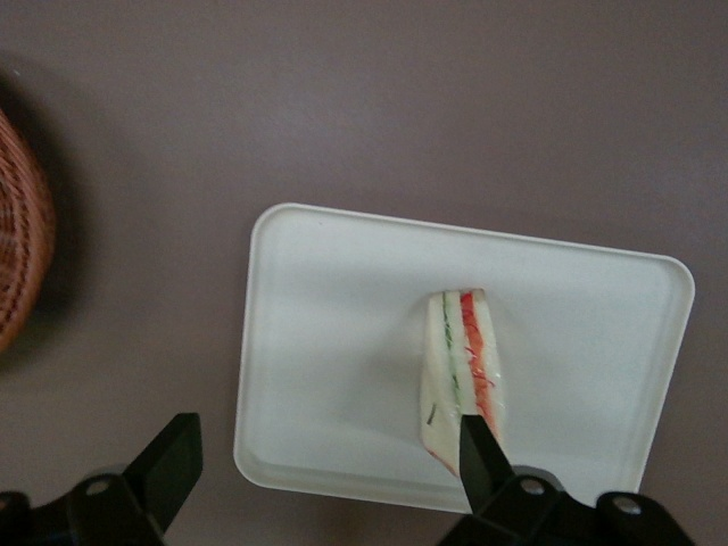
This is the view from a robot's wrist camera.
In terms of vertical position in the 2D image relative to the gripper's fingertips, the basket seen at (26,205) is further up.
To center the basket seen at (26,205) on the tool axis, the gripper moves 9.2 in to the left and 3.1 in up.
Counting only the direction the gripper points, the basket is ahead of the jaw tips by 6.7 in.
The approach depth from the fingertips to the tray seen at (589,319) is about 8.7 in.
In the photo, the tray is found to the right of the gripper.
